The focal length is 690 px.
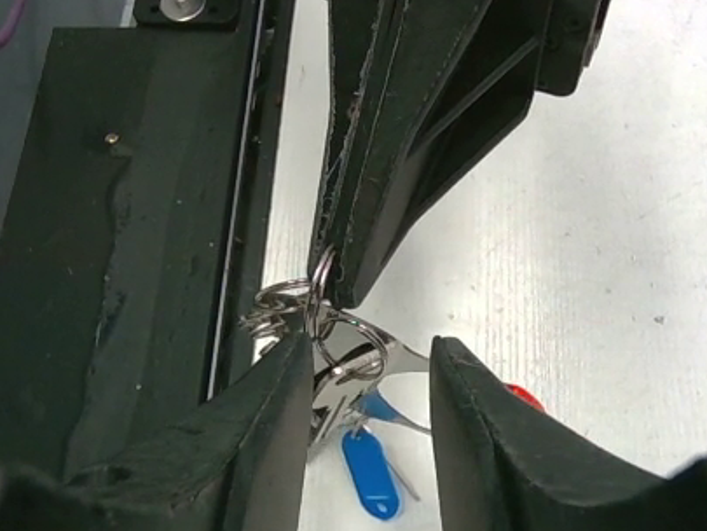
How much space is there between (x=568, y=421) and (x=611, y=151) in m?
0.17

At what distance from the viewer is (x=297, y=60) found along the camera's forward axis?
452mm

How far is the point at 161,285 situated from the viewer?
398mm

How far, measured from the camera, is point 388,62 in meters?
0.14

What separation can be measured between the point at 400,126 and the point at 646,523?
113 mm

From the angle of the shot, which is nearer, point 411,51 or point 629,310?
point 411,51

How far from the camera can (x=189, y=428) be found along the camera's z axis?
9.4 centimetres

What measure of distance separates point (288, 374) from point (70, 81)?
399mm

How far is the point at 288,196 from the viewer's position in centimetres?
41.7

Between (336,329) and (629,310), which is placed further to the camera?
(629,310)

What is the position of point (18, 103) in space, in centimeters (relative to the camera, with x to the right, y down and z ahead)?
(-21.6, -10.4, 45.0)

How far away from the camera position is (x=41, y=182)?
1.399ft

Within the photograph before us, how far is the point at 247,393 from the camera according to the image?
108 millimetres

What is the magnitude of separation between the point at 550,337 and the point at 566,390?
0.03m

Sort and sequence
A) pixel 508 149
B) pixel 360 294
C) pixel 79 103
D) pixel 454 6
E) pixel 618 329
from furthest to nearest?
pixel 79 103
pixel 508 149
pixel 618 329
pixel 360 294
pixel 454 6

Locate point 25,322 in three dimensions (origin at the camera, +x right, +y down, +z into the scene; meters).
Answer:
(-0.185, 0.032, 0.395)

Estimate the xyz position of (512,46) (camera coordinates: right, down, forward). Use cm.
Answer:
(3.8, -5.3, 16.3)

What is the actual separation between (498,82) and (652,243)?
9.78 inches

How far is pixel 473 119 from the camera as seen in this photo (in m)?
0.18

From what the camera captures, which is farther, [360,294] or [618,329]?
[618,329]

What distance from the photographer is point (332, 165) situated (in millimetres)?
153

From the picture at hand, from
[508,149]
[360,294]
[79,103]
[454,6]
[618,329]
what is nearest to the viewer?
[454,6]

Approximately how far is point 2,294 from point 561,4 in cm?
35.6
